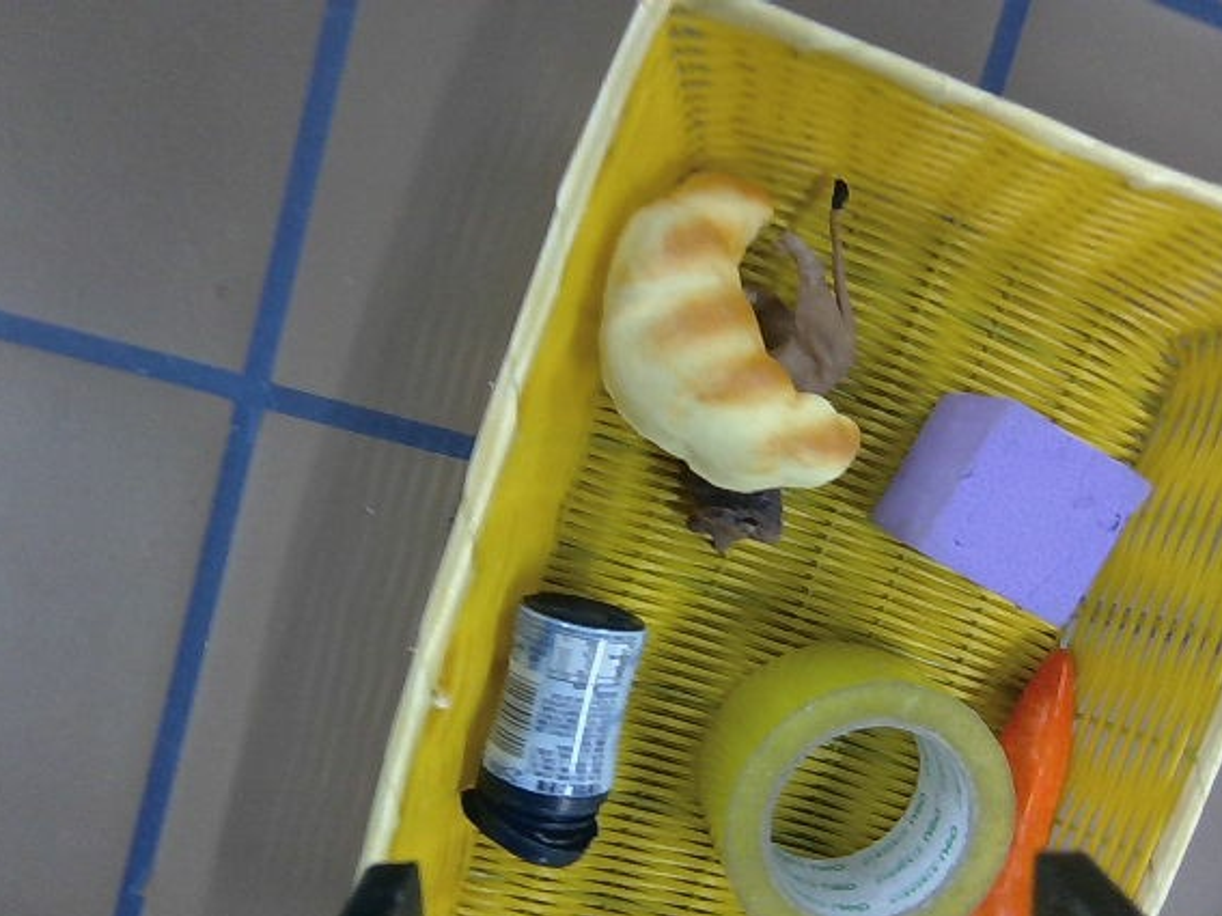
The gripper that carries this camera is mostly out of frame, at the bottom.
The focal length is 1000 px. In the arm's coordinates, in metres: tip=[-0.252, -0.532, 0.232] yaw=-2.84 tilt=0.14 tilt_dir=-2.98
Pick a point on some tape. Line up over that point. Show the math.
Tape: pixel (880, 904)
Spot straight below the gripper: (602, 604)
Gap right in the picture ≈ 0.102 m
Gap up in the picture ≈ -0.122 m
Picture right, in the arm's axes = (cos(yaw), sin(yaw)) = (cos(-2.84), sin(-2.84)) = (-0.955, -0.297)
Picture up, in the arm's axes = (-sin(yaw), cos(yaw)) = (0.297, -0.955)
Move = gap right × picture right + gap up × picture up = 0.102 × (-0.955, -0.297) + (-0.122) × (0.297, -0.955) = (-0.134, 0.086) m
Goal = tip + move = (-0.252, -0.532) + (-0.134, 0.086) = (-0.386, -0.446) m
Length of the move = √((-0.134)² + 0.086²) = 0.159 m
Already lined up (within 0.02 m)? 0.159 ≥ 0.02, so no
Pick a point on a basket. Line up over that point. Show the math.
Basket: pixel (1033, 264)
Spot straight below the gripper: (602, 604)
Gap right in the picture ≈ 0.173 m
Gap up in the picture ≈ 0.121 m
Picture right, in the arm's axes = (cos(yaw), sin(yaw)) = (cos(-2.84), sin(-2.84)) = (-0.955, -0.297)
Picture up, in the arm's axes = (-sin(yaw), cos(yaw)) = (0.297, -0.955)
Move = gap right × picture right + gap up × picture up = 0.173 × (-0.955, -0.297) + 0.121 × (0.297, -0.955) = (-0.129, -0.167) m
Goal = tip + move = (-0.252, -0.532) + (-0.129, -0.167) = (-0.381, -0.699) m
Length of the move = √((-0.129)² + (-0.167)²) = 0.211 m
Already lined up (within 0.02 m)? 0.211 ≥ 0.02, so no
